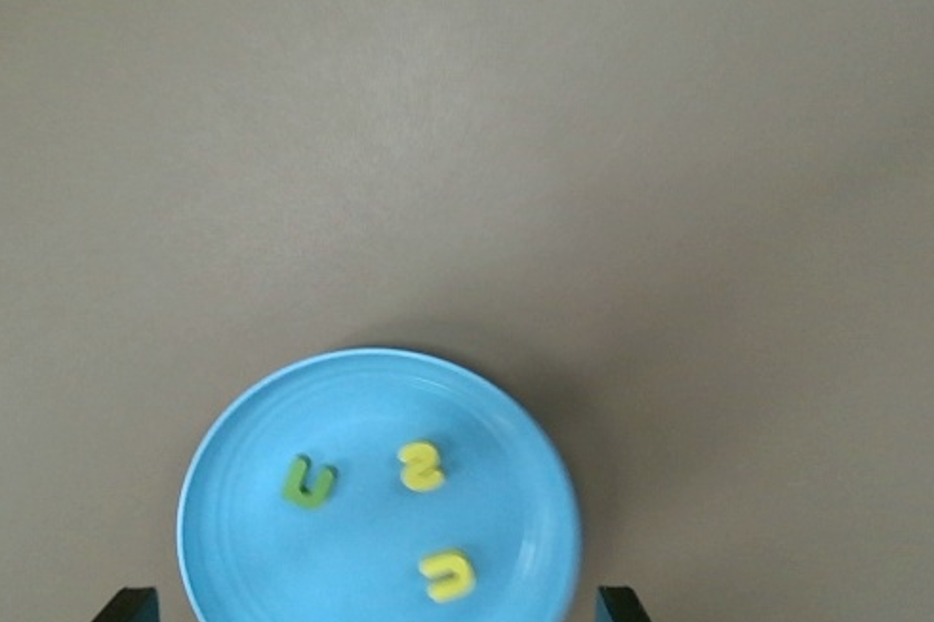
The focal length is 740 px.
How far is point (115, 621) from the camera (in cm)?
13.2
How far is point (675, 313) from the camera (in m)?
0.37
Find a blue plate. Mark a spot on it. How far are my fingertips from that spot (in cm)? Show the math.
Where the fingertips would meet: pixel (380, 602), depth ≈ 16.4 cm
Blue plate: pixel (313, 600), depth ≈ 38.9 cm
Ahead = object depth - fingertip depth = 38.9 - 16.4 = 22.5 cm
Right of the fingertips ≈ -5.0 cm
Down from the fingertips ≈ 8.4 cm
Distance = √(ahead² + right² + down²) = √(22.5² + (-5.0)² + 8.4²) = 24.5 cm
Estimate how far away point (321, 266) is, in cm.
36.8
